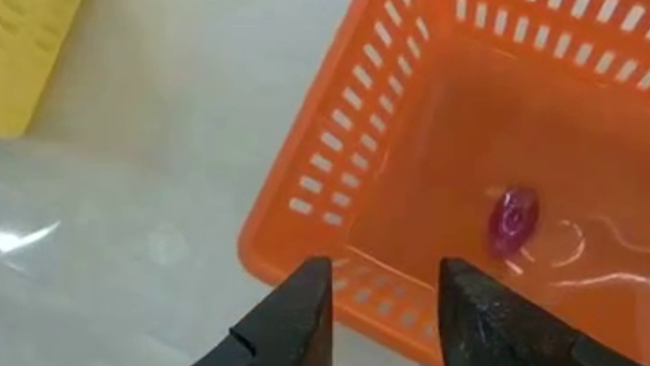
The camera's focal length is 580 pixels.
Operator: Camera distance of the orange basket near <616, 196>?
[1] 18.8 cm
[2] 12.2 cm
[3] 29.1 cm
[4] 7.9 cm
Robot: 1
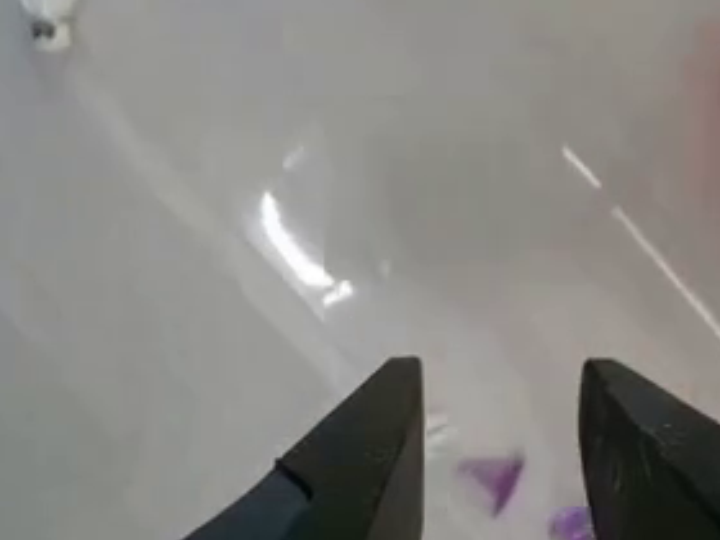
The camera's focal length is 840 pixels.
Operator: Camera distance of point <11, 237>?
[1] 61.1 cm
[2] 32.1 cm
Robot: 2
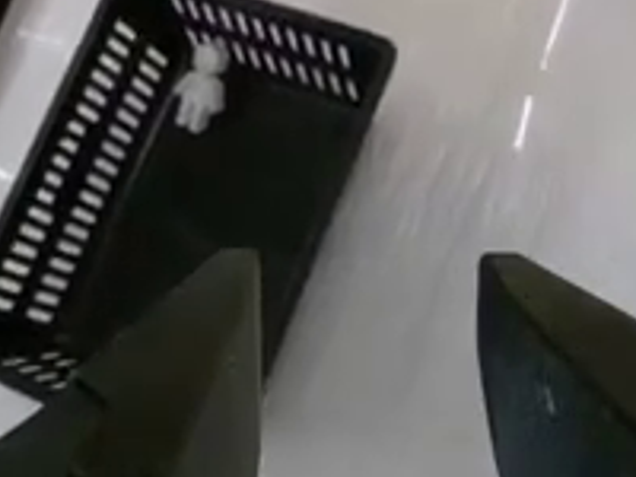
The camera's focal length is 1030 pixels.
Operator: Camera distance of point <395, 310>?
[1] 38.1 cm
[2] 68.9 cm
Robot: 1
